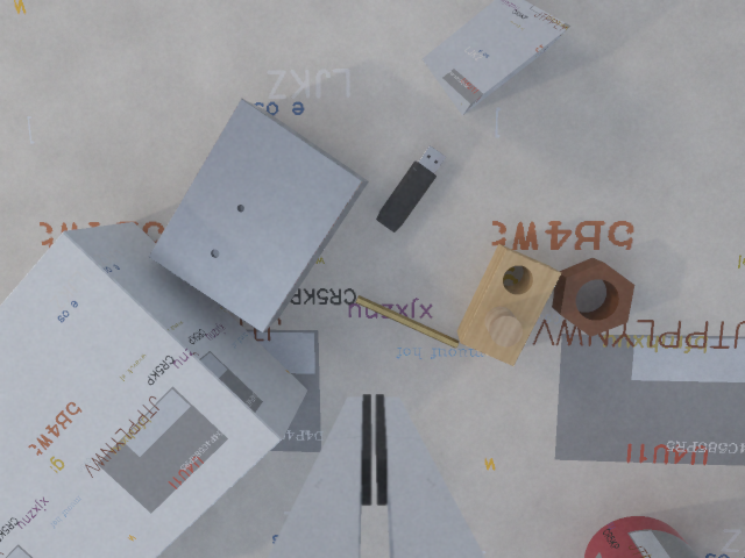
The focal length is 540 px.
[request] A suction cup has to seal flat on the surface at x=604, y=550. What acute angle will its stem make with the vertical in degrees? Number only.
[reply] 87
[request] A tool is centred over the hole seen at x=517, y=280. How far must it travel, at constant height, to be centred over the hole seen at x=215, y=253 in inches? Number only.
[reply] 6.7
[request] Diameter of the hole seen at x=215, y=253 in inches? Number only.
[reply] 0.2
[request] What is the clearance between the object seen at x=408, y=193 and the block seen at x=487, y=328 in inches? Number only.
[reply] 2.2
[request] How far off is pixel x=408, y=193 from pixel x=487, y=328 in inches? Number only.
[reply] 3.6
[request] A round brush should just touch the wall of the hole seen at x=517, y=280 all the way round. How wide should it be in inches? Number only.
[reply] 0.7
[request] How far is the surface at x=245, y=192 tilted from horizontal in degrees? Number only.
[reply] 0
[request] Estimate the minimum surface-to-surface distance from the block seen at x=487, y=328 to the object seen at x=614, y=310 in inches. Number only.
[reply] 0.2
